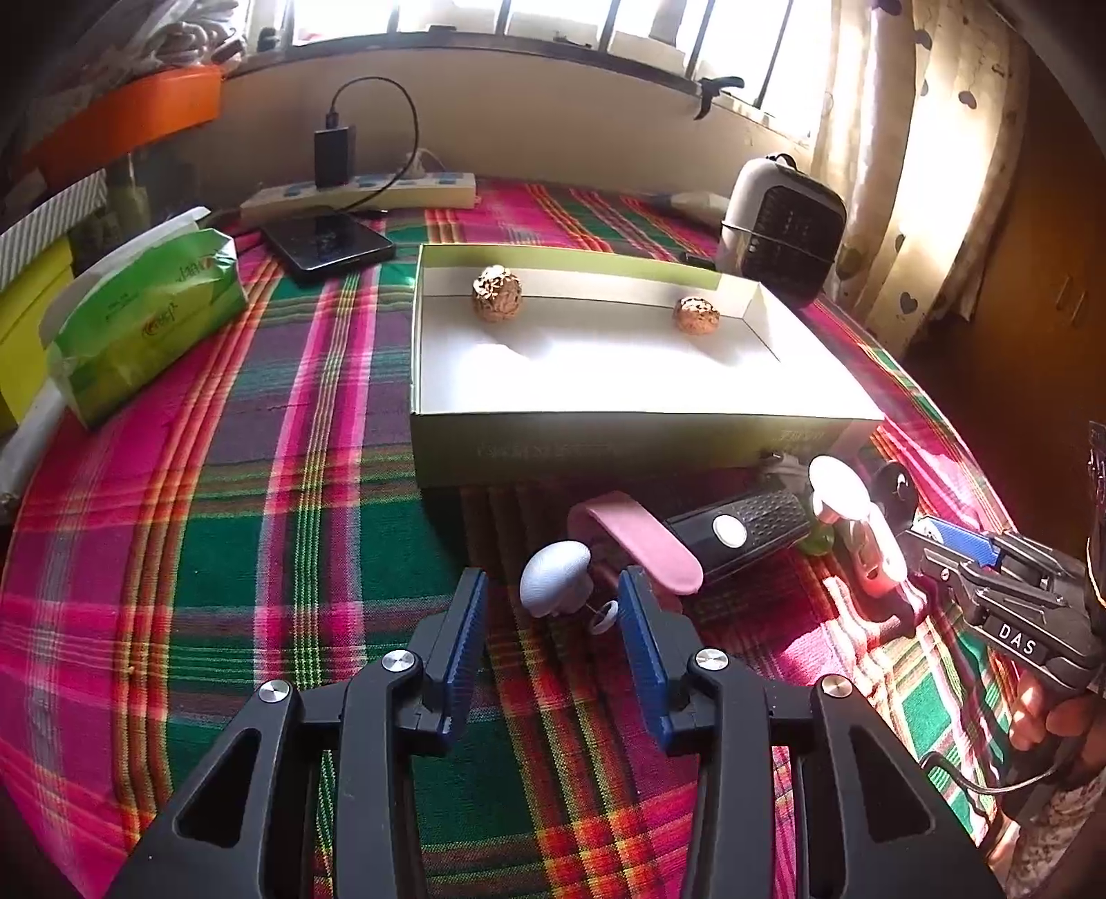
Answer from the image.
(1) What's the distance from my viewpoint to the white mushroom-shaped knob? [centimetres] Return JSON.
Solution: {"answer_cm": 11}
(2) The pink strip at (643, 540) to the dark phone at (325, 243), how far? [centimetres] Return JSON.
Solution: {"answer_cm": 31}
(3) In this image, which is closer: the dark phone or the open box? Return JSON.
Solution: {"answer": "open box"}
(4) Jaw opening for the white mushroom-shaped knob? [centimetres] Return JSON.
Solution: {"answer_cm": 2}
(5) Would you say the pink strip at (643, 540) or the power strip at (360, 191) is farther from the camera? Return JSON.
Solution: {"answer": "power strip"}
